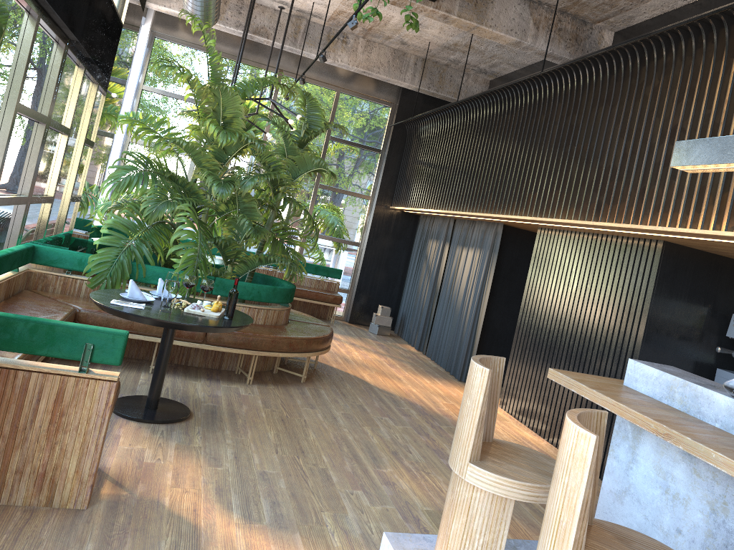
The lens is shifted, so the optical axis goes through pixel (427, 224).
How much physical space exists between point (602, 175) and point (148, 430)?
12.7 ft

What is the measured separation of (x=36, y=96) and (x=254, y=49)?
16.9ft

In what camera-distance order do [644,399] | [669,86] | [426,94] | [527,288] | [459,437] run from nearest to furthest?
[459,437]
[644,399]
[669,86]
[527,288]
[426,94]

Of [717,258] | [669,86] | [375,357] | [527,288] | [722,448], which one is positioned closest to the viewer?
[722,448]

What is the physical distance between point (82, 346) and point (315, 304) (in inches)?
294

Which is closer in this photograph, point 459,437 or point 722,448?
point 722,448

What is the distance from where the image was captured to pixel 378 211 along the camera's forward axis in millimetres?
10669

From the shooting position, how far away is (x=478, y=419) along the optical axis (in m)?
2.71

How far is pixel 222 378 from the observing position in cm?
570

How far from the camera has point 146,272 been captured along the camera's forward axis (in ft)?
18.7

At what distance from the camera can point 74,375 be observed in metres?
2.97

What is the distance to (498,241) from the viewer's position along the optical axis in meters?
7.78

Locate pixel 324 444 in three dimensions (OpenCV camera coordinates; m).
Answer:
(-0.75, 1.59, 4.60)

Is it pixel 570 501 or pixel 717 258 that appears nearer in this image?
pixel 570 501

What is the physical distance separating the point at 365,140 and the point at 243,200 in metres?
4.60

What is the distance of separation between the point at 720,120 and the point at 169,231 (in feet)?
16.3

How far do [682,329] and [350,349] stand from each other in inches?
177

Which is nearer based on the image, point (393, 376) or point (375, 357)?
point (393, 376)

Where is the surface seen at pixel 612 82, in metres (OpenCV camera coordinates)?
(1.58, -1.22, 5.46)

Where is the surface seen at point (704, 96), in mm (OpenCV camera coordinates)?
(1931, -892, 4435)

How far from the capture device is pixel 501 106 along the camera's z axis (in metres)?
7.45

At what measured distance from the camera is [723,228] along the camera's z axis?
4.01 metres

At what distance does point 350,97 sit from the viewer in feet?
35.0
